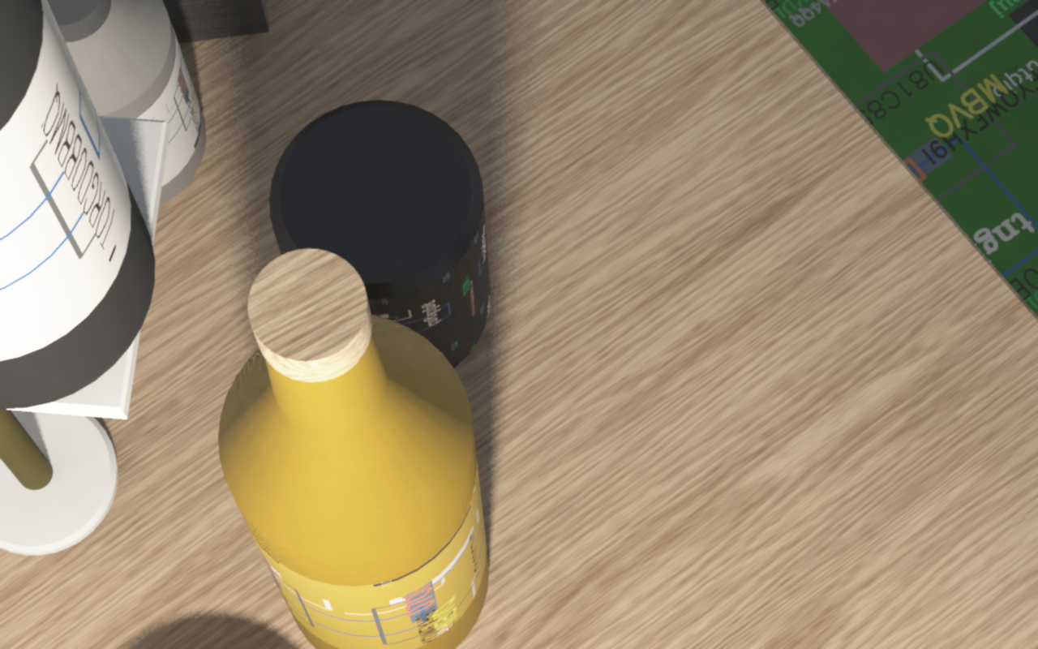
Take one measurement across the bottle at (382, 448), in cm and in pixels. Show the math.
Real span ≈ 7.5 cm
Edge pixels: (221, 466), (474, 438)
Span in pixels = √((474 − 221)² + (466 − 438)²) = 255 px
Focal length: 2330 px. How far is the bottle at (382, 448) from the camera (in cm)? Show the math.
Depth = focal length × real span ÷ span in pixels = 2330 × 7.5 ÷ 255 = 68.5 cm
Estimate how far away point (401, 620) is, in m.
0.770
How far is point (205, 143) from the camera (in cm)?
92.6
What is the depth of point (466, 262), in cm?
80.6
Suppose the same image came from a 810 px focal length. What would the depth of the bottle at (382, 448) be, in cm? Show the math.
Depth = focal length × real span ÷ span in pixels = 810 × 7.5 ÷ 255 = 23.8 cm
